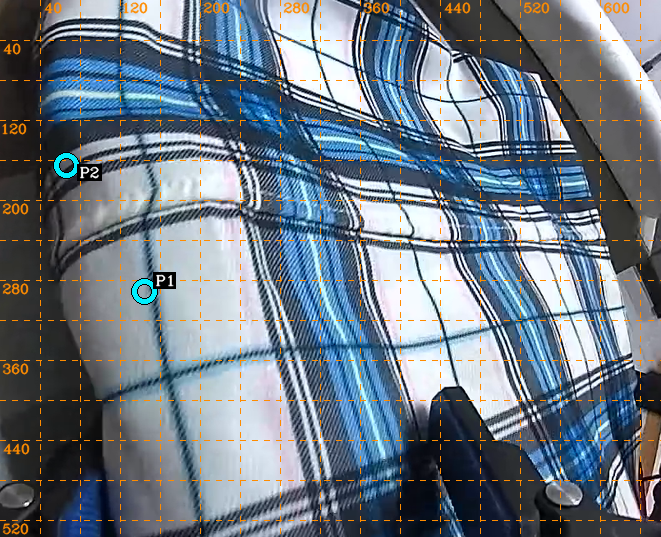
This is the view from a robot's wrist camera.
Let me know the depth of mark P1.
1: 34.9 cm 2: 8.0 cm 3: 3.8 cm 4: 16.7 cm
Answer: 2: 8.0 cm
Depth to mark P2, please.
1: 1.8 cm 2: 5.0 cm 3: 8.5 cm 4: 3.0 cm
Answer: 3: 8.5 cm
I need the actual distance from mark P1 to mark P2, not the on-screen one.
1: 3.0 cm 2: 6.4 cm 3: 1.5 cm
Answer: 1: 3.0 cm
